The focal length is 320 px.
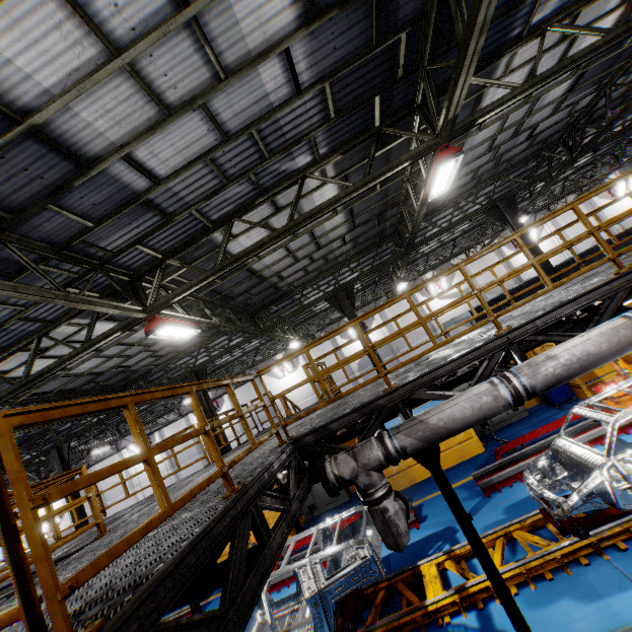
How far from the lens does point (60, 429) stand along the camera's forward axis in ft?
59.2

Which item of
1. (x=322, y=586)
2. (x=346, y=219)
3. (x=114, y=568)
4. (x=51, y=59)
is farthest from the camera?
(x=346, y=219)

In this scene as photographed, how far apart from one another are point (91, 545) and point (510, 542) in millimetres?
8161

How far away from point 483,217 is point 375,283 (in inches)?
305

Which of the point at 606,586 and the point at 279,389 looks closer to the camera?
the point at 606,586

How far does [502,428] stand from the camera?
12.8 m

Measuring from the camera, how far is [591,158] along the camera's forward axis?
1951cm

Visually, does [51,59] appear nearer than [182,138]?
Yes

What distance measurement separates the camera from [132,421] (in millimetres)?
2824

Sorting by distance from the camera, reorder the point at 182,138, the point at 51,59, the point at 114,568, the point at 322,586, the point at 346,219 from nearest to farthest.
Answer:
the point at 114,568, the point at 51,59, the point at 182,138, the point at 322,586, the point at 346,219

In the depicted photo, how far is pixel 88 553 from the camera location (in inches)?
186

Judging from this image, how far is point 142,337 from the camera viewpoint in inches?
459

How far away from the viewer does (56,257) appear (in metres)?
5.89

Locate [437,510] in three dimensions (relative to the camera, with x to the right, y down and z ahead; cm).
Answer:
(356, 571, 956)

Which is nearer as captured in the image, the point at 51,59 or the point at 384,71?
the point at 51,59

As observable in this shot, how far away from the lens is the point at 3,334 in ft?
24.7

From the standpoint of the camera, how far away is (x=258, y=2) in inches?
155

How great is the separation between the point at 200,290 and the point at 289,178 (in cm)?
500

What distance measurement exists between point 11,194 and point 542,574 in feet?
35.0

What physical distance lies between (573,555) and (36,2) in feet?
34.9

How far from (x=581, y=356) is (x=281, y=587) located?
10409 millimetres

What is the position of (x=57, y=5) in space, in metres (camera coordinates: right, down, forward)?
(-2.52, -3.02, 3.14)

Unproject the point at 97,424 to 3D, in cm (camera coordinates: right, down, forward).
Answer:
(-1075, 533, 1594)
